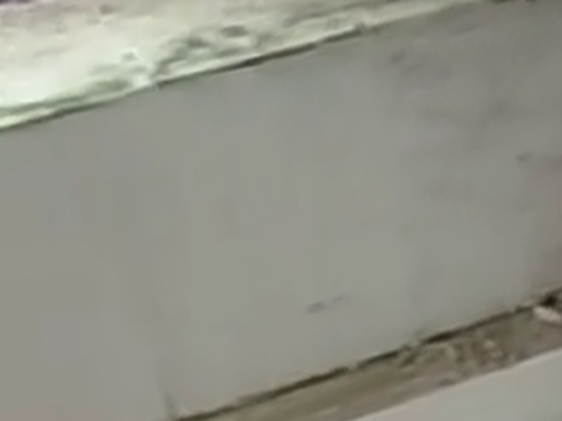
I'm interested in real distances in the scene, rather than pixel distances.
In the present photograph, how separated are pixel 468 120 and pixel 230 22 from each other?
0.055 metres

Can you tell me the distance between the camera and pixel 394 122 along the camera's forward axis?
1.042 feet

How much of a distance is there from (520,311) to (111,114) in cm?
12.6

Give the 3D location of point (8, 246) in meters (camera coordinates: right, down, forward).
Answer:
(-0.052, 0.007, 0.308)

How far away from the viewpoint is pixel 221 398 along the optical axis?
0.355m

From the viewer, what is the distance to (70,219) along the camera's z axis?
0.308m

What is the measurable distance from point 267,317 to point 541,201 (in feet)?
0.223

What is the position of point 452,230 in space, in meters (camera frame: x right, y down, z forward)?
(0.039, 0.004, 0.347)

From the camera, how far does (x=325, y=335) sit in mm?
353

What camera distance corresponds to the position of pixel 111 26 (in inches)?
11.90

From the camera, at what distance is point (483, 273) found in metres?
0.361

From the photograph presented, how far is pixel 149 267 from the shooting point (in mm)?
324

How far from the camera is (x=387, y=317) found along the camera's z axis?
357 mm

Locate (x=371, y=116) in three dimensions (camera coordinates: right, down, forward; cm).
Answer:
(1.9, -1.9, 31.6)

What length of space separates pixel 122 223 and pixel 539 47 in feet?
0.304

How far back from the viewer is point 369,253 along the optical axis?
0.343 metres
